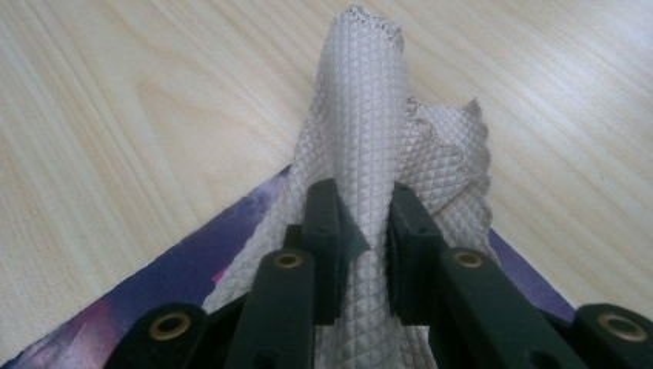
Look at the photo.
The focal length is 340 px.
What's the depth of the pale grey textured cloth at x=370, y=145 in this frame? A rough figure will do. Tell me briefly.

Around 92 mm.

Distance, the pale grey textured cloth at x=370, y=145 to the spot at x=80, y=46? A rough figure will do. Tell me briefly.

About 142 mm apart.

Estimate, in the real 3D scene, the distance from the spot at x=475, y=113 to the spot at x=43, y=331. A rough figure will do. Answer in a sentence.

It comes to 169 mm.

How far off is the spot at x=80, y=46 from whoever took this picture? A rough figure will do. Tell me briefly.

148 mm from the camera.

